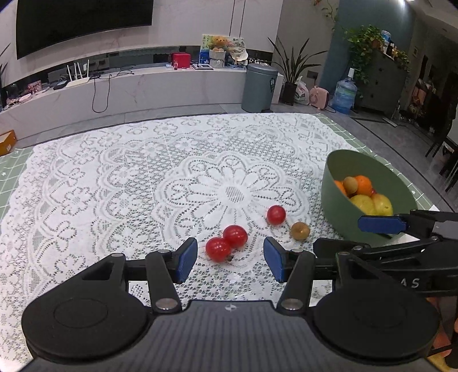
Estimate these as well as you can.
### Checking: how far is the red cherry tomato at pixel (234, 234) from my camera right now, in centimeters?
26.5 centimeters

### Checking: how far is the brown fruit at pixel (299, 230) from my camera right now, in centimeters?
28.5 centimeters

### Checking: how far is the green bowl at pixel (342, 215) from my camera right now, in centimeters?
27.1 centimeters

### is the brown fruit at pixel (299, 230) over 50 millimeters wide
No

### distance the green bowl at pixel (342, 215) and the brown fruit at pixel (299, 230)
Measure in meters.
0.067 meters

